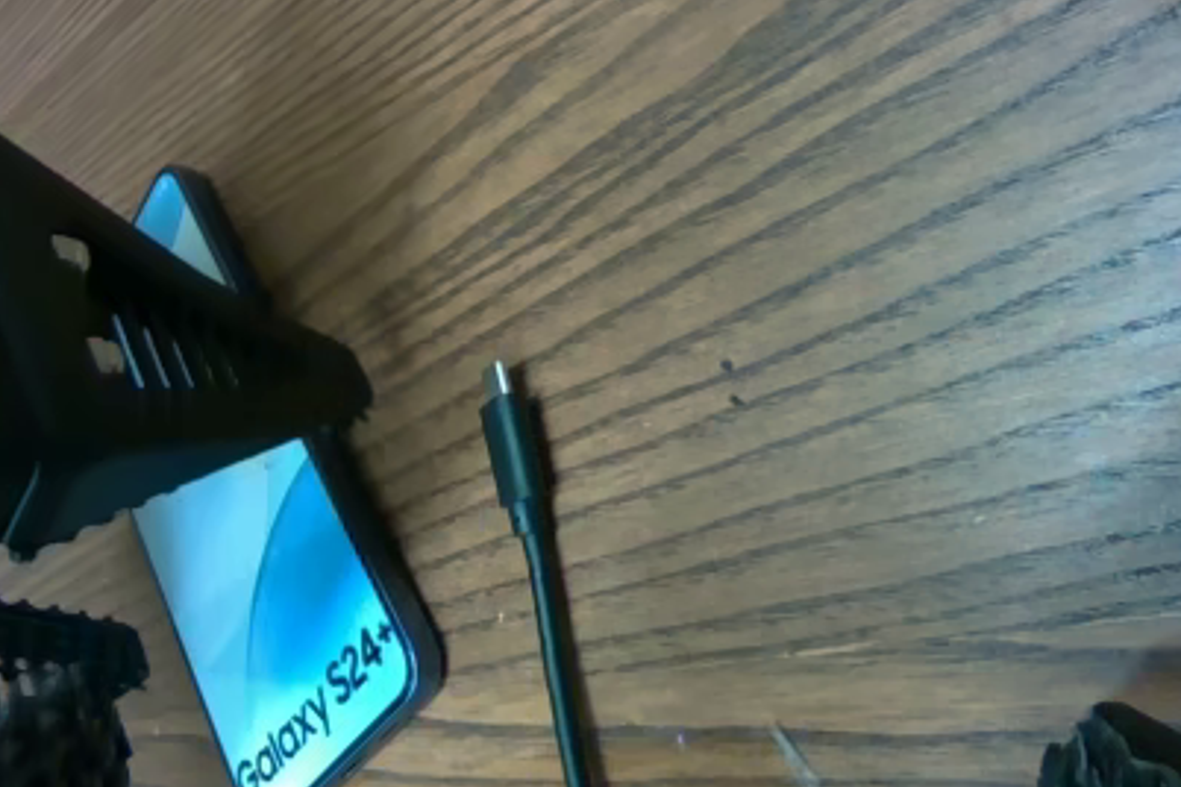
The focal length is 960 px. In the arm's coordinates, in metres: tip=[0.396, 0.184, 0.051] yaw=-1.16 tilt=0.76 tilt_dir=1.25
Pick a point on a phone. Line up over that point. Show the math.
Phone: at (289, 594)
Going straight down, the gripper lands at: (842, 644)
Gap right in the image: about -0.127 m
Gap up in the image: about -0.004 m
Image right, in the arm's axes = (cos(yaw), sin(yaw)) = (cos(-1.16), sin(-1.16)) = (0.399, -0.917)
Image up, in the arm's axes = (-sin(yaw), cos(yaw)) = (0.917, 0.399)
Move = gap right * image right + gap up * image up = -0.127 * (0.399, -0.917) + (-0.004) * (0.917, 0.399) = (-0.054, 0.115) m
Goal = tip + move = (0.396, 0.184) + (-0.054, 0.115) = (0.342, 0.299) m
Distance to move = sqrt((-0.054)^2 + 0.115^2) = 0.127 m
Lined up already (within 0.02 m)? 0.127 >= 0.02, so no
